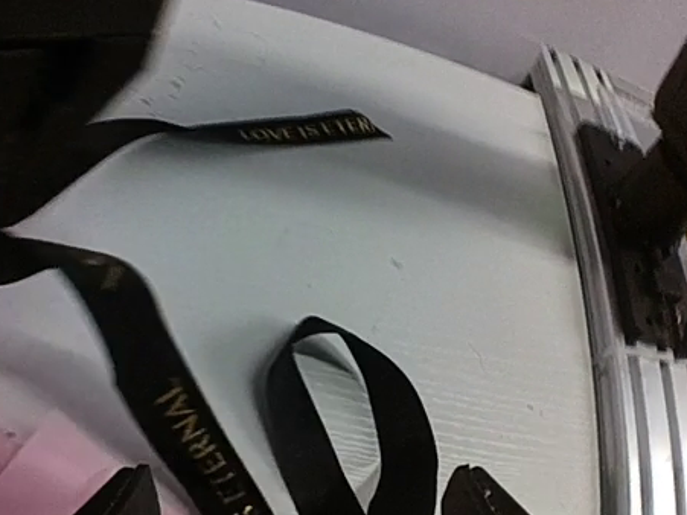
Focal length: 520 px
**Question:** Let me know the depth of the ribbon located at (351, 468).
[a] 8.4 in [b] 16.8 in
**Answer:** a

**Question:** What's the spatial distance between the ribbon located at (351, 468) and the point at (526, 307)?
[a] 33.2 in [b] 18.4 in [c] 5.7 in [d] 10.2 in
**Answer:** c

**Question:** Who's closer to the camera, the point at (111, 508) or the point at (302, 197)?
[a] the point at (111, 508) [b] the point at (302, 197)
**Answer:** a

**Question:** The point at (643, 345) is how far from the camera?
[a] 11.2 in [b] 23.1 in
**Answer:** a

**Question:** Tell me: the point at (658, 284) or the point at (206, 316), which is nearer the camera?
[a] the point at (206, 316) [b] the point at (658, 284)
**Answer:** a

